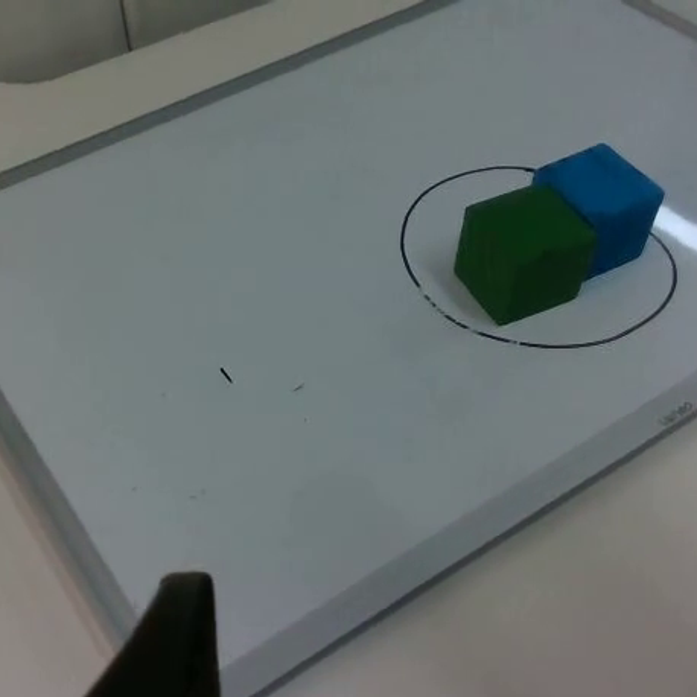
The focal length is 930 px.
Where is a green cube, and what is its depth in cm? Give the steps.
Location: (527, 247)
Opposite edges: (456, 275), (592, 230)
Size in the image = √((592 − 456)² + (275 − 230)²) = 143 px
True size ≈ 7.5 cm
Depth = focal length × true size / size in the image = 930 × 7.5 / 143 = 48.8 cm
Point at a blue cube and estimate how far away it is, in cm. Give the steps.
Location: (601, 186)
Opposite edges: (578, 153), (638, 256)
Size in the image = √((638 − 578)² + (256 − 153)²) = 119 px
True size ≈ 6.9 cm
Depth = focal length × true size / size in the image = 930 × 6.9 / 119 = 53.9 cm
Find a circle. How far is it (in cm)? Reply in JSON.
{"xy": [446, 292], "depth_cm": 53.8}
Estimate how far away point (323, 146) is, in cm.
63.5
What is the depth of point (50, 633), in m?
0.414
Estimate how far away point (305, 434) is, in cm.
47.8
